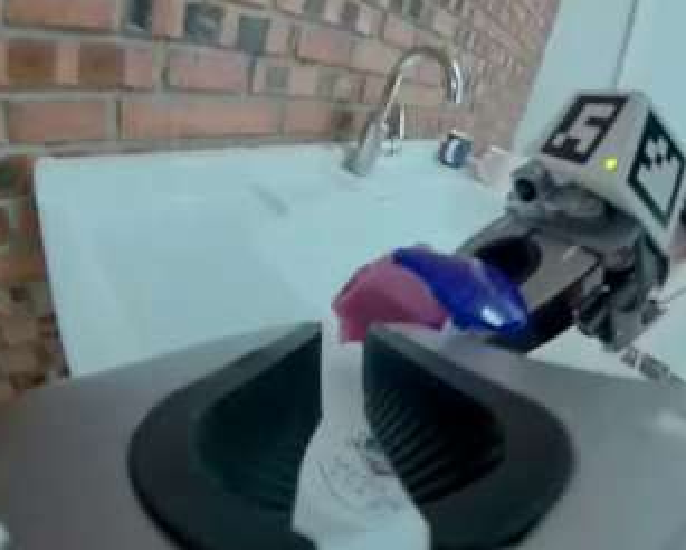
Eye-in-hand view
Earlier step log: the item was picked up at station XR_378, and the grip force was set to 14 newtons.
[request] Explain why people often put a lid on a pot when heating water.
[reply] A lid traps heat and steam, so the water boils faster.
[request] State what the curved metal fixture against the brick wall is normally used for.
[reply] It is a faucet, normally used to supply running water for washing.
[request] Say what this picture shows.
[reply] A black gripper holds something white in front of a white sink, with a pink and blue item and a second gripper just beyond it.
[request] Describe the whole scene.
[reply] A white sink with a shiny curved faucet stands against a brick-patterned wall. In the foreground, black gripper jaws are around a white item with printing on it, and a pink and blue item is just beyond them. On the right is another gripper device carrying a white block with black and white markers.
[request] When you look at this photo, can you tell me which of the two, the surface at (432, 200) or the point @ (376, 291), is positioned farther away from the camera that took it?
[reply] the surface at (432, 200)
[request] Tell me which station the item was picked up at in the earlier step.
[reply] The item was picked up at station XR_378.
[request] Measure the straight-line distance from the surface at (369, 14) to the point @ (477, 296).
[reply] 54.2 cm
